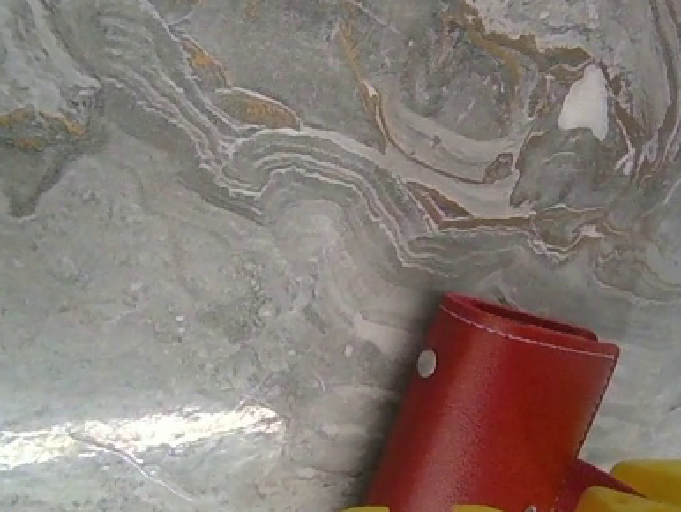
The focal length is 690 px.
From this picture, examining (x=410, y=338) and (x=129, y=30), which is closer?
(x=129, y=30)

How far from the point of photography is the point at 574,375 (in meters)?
0.174

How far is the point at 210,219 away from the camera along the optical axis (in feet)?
0.420

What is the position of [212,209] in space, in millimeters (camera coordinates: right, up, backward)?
(-23, 8, -128)

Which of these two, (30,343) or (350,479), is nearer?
(30,343)

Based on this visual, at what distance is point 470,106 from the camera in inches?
6.08

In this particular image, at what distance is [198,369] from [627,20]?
5.43 inches

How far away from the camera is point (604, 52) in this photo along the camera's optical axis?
0.174 metres

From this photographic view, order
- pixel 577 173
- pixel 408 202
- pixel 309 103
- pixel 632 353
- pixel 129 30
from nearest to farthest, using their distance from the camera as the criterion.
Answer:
pixel 129 30
pixel 309 103
pixel 408 202
pixel 577 173
pixel 632 353

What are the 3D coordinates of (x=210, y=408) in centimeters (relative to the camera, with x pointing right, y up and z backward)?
(-2.6, -3.0, -14.0)

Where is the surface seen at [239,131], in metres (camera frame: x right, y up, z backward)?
(-0.018, 0.022, -0.126)

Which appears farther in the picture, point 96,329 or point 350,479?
point 350,479

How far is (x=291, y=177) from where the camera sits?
135mm

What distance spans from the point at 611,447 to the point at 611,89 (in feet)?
0.430

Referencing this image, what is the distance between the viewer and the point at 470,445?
16.0 cm

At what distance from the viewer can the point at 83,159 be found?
0.372ft

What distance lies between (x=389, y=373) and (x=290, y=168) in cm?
5.8

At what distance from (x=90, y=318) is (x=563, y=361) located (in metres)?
0.110

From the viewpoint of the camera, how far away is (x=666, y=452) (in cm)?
26.7

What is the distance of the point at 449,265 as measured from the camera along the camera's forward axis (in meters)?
0.165

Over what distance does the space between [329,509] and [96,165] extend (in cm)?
9.9

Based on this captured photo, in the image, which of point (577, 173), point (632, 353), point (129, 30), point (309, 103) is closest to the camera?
point (129, 30)
